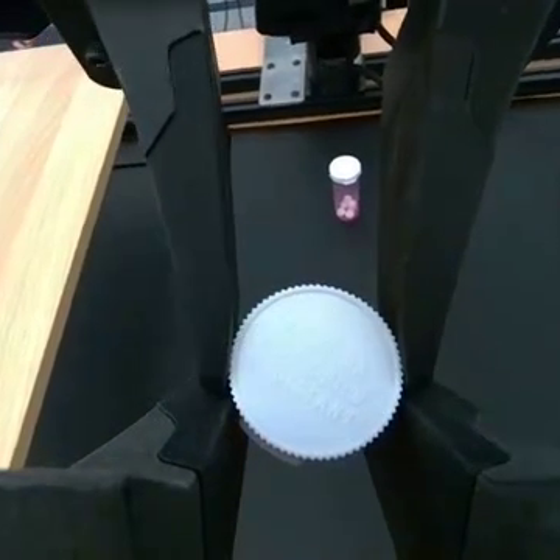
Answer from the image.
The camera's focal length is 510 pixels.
(1) Judging by the image, how wide do you think the white cap at 316,358 is, in centimeters? Leave out the unit.
Solution: 2.5
(2) What's the camera's distance to the white cap at 316,358, in centimeters? Leave out the unit.
Solution: 7.5
